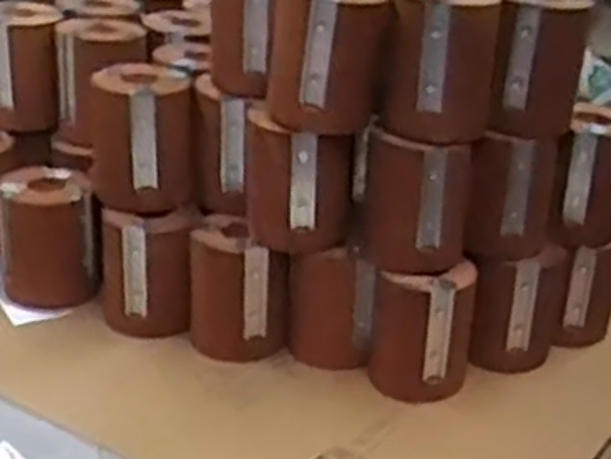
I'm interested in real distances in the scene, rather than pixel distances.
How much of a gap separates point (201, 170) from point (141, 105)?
2.82 inches

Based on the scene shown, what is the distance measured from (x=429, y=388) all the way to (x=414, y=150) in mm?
188

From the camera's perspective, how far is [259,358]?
2.796ft

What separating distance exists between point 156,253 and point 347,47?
0.752 ft

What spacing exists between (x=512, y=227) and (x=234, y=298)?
22.7 centimetres

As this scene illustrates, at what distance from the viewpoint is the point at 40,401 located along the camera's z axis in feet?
2.616

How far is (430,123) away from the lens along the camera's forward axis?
0.752m

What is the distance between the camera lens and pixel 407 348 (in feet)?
2.633

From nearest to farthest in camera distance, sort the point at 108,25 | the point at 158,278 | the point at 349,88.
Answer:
the point at 349,88, the point at 158,278, the point at 108,25

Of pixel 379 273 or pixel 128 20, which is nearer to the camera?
pixel 379 273

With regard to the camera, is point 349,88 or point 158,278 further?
point 158,278

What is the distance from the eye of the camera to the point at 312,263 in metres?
0.821

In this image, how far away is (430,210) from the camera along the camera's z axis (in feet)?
2.525

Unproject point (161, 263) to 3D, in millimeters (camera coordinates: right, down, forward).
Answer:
(-113, 28, 848)

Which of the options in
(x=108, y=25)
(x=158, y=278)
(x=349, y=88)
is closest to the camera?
(x=349, y=88)

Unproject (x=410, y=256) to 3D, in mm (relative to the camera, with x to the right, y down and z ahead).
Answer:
(79, 20, 779)

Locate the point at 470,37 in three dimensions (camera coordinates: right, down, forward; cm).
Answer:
(11.8, -13.7, 74.2)

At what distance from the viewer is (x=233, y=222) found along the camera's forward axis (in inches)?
33.43

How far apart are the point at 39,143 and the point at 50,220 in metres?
0.134

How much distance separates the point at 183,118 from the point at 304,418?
0.254 meters

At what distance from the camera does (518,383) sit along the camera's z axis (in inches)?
33.49

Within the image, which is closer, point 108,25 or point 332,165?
point 332,165

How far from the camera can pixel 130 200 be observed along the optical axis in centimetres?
86.2
